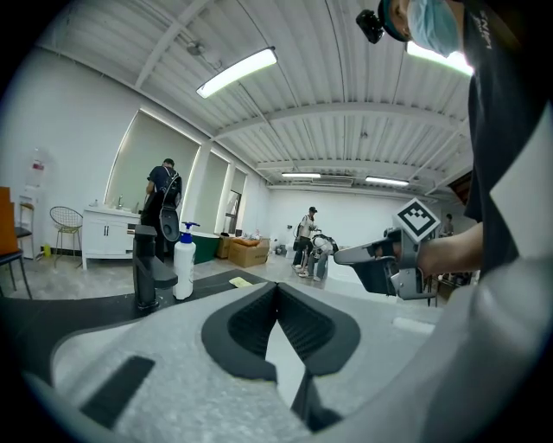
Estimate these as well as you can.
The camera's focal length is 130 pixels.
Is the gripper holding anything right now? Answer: No, there's nothing between the gripper's black fingers.
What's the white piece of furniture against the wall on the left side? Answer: It's a white cabinet with doors.
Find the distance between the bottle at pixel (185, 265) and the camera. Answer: ~0.9 feet.
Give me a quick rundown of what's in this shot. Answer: A fisheye wrist view of a white-walled room with a few people in it, a gripper with black fingers in front, a pump bottle on a dark table, and a masked person at the right with a handheld device carrying a black-and-white marker.
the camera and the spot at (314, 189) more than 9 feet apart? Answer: Yes.
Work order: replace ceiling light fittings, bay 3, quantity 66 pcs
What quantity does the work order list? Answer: 66 pcs
